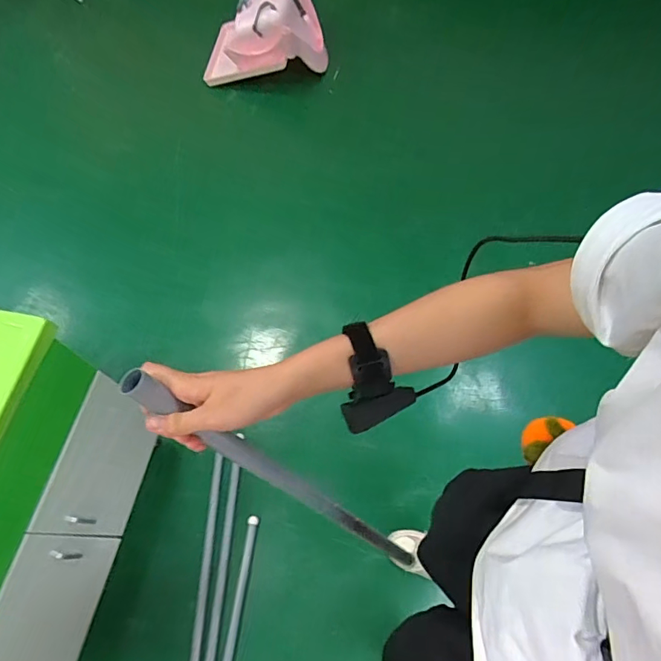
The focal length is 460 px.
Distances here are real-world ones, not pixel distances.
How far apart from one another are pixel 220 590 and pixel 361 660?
440 millimetres

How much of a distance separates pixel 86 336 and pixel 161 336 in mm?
255

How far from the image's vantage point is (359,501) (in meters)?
1.362

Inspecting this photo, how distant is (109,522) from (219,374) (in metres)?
1.150

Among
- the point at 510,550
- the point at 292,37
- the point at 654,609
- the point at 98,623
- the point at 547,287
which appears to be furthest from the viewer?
the point at 292,37

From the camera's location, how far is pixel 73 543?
1047 millimetres

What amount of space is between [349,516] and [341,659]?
0.894 m

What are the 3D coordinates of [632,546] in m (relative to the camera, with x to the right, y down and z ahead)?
(0.176, 0.126, 0.270)

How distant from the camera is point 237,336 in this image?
5.579 feet

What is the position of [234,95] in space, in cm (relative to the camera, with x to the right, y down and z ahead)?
(-51.6, -126.0, 248.1)

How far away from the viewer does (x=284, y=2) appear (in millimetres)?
2298

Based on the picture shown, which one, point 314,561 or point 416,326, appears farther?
point 314,561

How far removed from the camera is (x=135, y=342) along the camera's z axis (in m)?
1.670

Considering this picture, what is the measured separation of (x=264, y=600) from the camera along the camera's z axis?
130.6 centimetres

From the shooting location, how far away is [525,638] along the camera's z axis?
399mm

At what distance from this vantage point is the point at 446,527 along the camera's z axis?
2.761 ft

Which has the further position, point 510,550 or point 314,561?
point 314,561

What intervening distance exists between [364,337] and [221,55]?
2.461m

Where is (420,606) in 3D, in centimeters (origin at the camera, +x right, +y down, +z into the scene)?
(25.4, 78.0, 131.1)

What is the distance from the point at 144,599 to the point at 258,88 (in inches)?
93.18

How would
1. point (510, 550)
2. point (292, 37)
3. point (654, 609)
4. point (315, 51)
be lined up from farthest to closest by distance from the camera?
1. point (315, 51)
2. point (292, 37)
3. point (510, 550)
4. point (654, 609)

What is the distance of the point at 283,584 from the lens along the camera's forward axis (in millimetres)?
1313

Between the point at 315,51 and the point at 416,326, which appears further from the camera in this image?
the point at 315,51
